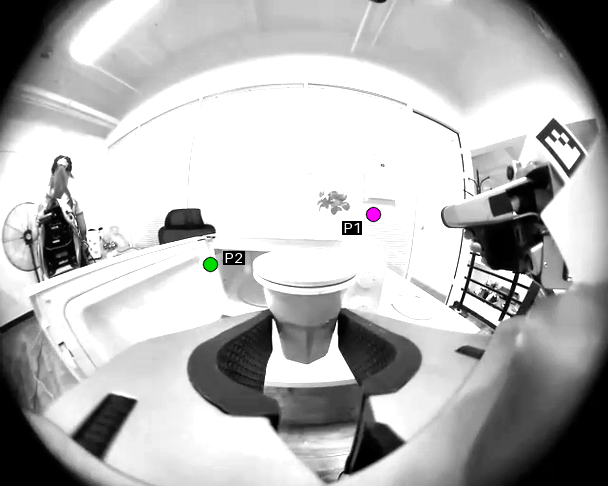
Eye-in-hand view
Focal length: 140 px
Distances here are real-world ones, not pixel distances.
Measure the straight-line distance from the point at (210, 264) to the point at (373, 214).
Estimated: 1309 mm.
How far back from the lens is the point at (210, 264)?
It's 354 mm away.
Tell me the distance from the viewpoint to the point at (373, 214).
Around 1249 mm.
